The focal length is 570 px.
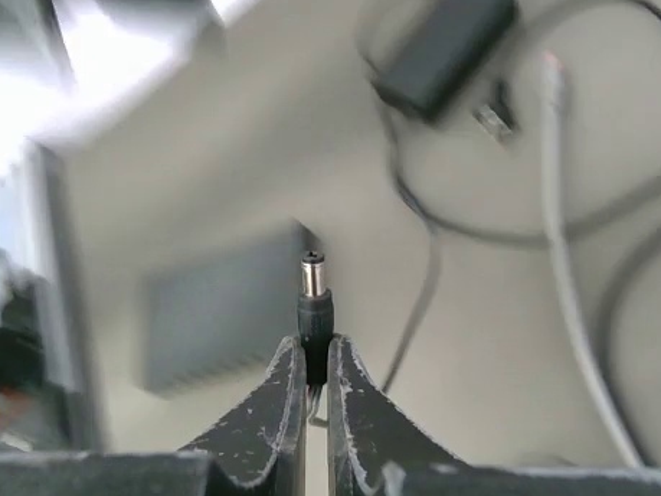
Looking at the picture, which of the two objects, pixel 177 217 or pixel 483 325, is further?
pixel 177 217

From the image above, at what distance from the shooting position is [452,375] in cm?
35.6

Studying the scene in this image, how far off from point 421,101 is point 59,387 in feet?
1.34

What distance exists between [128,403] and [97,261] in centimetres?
16.2

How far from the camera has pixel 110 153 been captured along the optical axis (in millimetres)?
629

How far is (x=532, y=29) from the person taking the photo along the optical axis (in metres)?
0.43

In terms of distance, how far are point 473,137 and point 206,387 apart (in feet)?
0.92

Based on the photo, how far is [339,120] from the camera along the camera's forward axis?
19.03 inches

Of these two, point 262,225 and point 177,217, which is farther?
point 177,217

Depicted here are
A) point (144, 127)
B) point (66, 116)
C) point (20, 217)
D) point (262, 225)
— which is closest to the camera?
point (262, 225)

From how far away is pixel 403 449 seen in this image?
0.251 feet

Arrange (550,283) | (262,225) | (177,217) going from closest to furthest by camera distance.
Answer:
1. (550,283)
2. (262,225)
3. (177,217)

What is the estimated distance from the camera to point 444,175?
0.41 m

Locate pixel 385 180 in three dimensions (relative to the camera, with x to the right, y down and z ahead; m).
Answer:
(0.042, -0.051, 0.438)

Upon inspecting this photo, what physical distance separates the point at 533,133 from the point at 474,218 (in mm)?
73

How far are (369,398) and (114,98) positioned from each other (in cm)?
72.6

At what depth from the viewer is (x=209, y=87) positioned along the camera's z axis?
58.5 cm

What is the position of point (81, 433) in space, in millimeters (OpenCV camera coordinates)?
(-220, 164, 491)

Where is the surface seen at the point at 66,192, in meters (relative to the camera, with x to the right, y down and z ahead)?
(-0.298, -0.062, 0.641)

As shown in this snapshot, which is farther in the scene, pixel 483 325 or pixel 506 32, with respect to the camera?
pixel 506 32

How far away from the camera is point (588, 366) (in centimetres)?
31.3

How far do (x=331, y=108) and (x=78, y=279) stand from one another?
1.016 feet

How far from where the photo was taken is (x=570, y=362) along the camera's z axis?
0.33 meters
